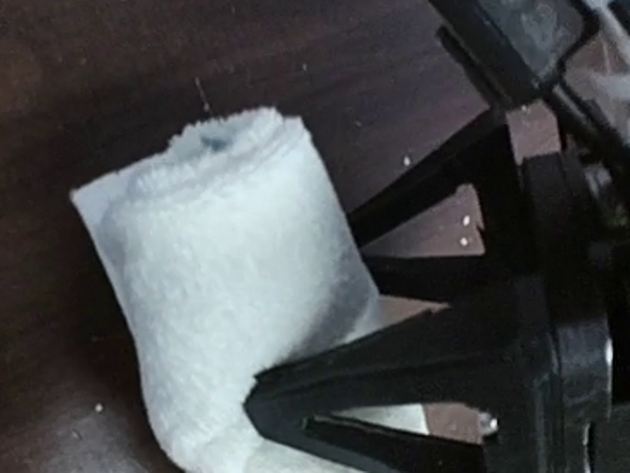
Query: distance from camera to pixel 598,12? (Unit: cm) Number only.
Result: 8.7
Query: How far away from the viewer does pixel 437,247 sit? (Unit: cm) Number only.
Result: 23.8
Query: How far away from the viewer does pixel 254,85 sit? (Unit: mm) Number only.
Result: 195
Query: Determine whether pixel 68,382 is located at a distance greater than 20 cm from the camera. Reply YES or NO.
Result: NO
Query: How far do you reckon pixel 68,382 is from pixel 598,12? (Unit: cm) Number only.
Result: 15.1
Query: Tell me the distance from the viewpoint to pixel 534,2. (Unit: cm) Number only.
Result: 8.8
